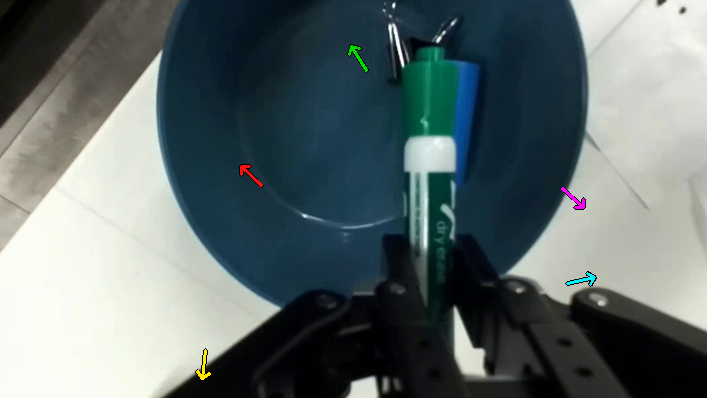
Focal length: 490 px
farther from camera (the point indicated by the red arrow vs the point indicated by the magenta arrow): The point indicated by the magenta arrow.
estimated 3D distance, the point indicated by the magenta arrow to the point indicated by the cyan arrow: 4.9 centimetres.
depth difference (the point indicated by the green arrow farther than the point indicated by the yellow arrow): 14.8 centimetres.
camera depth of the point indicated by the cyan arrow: 31.7 centimetres.
